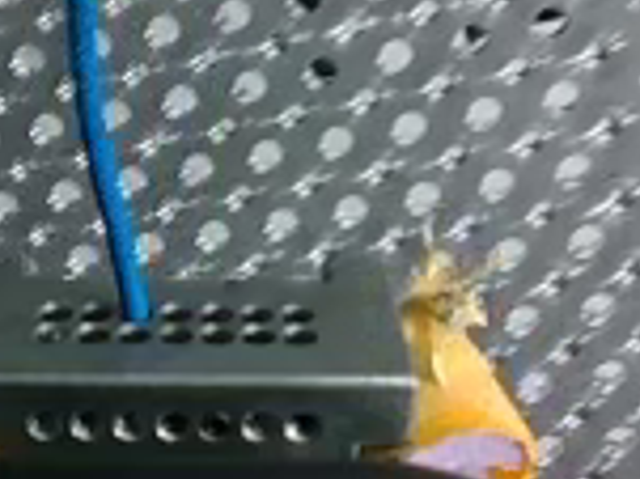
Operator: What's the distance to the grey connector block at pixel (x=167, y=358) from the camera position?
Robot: 115 millimetres
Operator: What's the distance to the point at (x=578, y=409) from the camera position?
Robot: 371 millimetres
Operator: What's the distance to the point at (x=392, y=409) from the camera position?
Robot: 116 millimetres
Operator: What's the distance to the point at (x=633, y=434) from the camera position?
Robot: 371 millimetres
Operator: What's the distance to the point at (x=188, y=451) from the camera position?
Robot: 116 millimetres
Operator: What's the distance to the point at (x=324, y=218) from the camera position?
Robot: 360 millimetres
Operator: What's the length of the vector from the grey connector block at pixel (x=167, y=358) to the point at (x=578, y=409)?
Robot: 273 millimetres
